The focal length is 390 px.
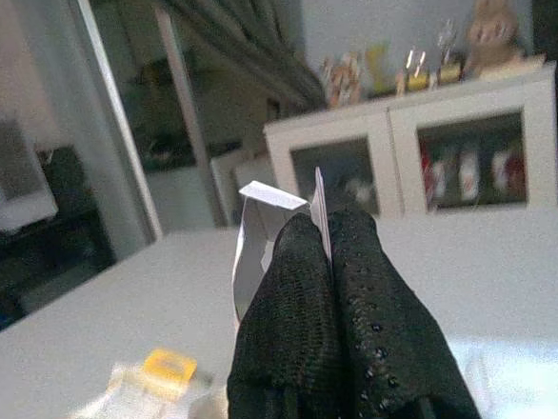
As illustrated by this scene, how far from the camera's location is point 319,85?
1.314 meters

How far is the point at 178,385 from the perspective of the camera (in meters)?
0.319

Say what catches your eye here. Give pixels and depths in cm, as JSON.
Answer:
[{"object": "thin white paper scrap", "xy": [259, 242], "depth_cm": 12.9}]

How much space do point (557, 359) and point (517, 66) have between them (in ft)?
2.915

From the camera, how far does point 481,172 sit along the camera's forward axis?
968mm

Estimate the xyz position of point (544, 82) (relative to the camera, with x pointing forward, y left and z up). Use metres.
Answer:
(0.810, -0.578, 0.277)

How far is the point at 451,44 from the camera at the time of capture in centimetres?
110.2

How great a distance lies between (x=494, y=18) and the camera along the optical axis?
1.006 metres

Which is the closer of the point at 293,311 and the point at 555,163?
the point at 293,311

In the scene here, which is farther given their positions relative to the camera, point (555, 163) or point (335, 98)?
point (335, 98)

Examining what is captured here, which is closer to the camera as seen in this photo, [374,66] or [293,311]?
[293,311]

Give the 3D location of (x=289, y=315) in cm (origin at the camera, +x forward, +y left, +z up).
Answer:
(6.1, -0.2, -1.7)

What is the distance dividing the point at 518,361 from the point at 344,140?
2.666 feet

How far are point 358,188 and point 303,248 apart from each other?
1056mm

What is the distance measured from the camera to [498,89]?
2.784 ft

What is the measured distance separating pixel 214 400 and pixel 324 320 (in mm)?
240

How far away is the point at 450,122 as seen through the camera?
35.90 inches

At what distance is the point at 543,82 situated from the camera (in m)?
0.811
